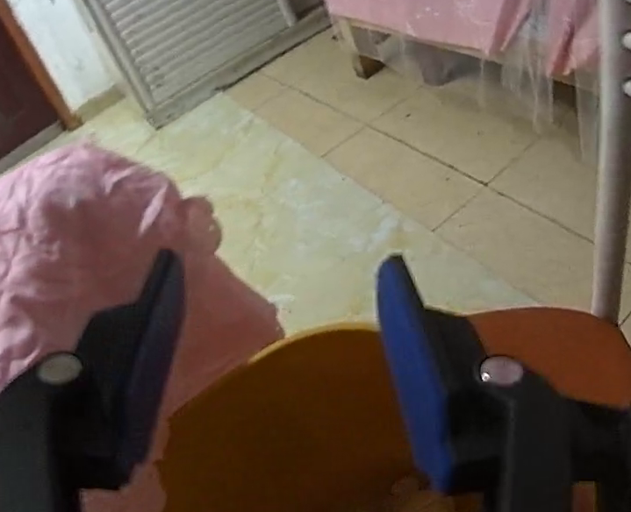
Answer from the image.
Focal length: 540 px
<question>Can you tell if the spot at pixel 195,367 is more than 0.7m away from the camera?</question>
<answer>no</answer>
<question>Find the distance between the spot at pixel 233,93 and the camera. (Unit: m)</question>
<answer>2.11</answer>
<question>Please tell me whether the spot at pixel 434,170 or the spot at pixel 232,152 is farther from the camera.</question>
<answer>spot at pixel 232,152</answer>
<question>What distance is the spot at pixel 72,67 from the camera at, in m?</question>
<answer>2.36</answer>
<question>From where the camera stands, is the spot at pixel 621,147 or the spot at pixel 347,39 closer?</question>
<answer>spot at pixel 621,147</answer>
